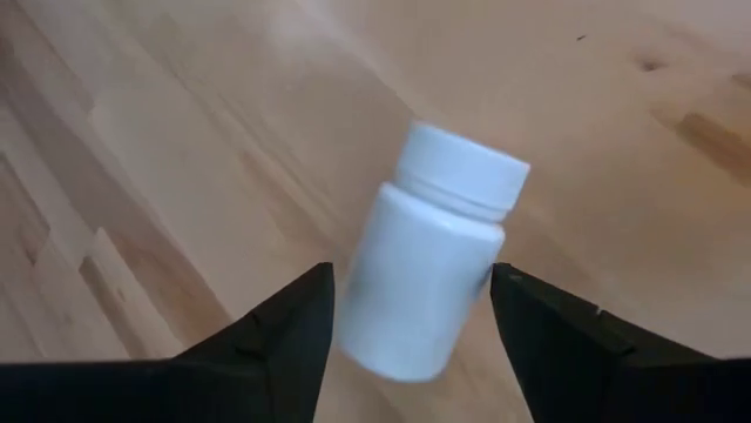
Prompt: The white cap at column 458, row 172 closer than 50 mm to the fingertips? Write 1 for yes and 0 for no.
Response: 1

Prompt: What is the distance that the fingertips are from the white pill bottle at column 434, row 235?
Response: Approx. 1.9 cm

